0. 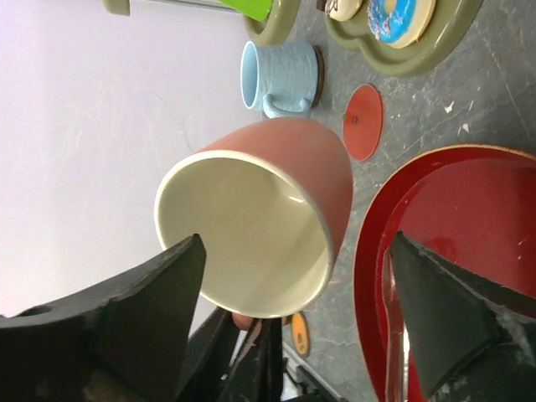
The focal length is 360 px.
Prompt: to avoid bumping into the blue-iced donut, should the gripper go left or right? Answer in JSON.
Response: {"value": "left"}

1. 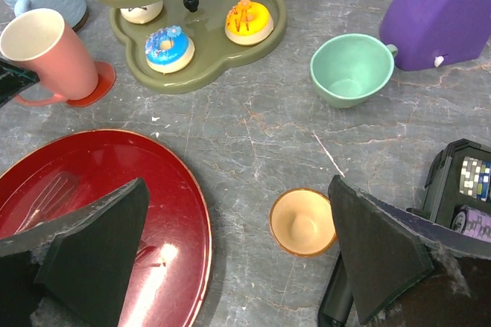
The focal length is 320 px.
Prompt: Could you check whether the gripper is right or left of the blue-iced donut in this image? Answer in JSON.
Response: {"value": "right"}

